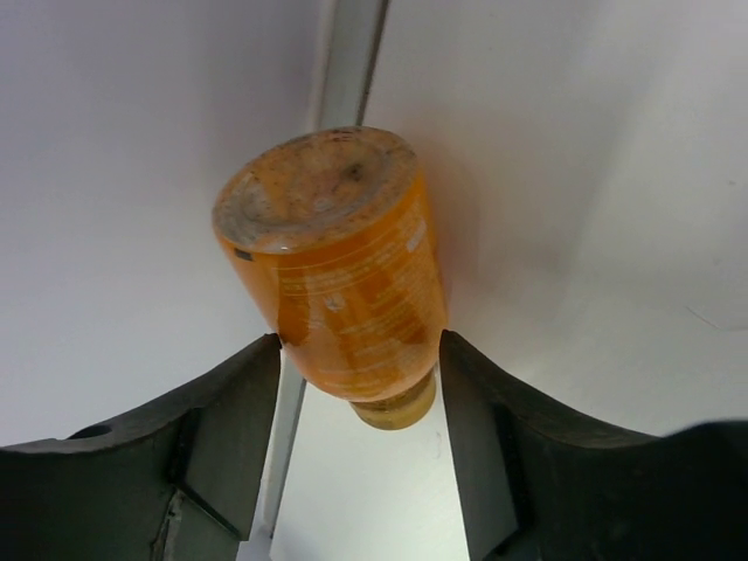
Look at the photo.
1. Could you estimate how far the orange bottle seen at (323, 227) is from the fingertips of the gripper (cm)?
Around 4.9 cm
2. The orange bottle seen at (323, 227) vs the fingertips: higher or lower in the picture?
Higher
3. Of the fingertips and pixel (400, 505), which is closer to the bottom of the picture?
Pixel (400, 505)
